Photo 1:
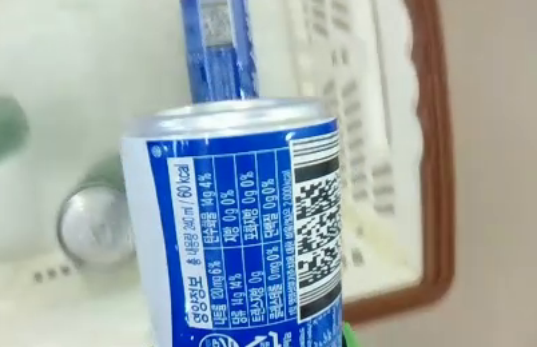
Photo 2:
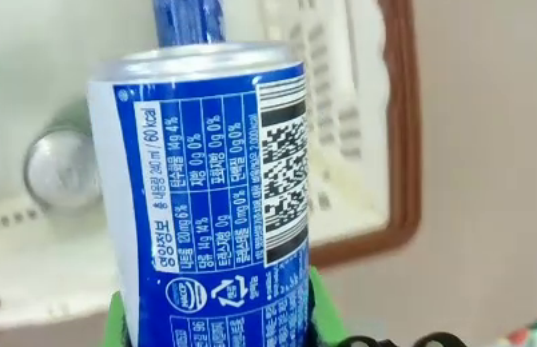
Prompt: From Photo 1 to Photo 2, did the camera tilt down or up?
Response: down

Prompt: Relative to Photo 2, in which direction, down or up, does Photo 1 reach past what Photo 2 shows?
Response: up

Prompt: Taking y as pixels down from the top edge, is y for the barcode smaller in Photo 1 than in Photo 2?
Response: no

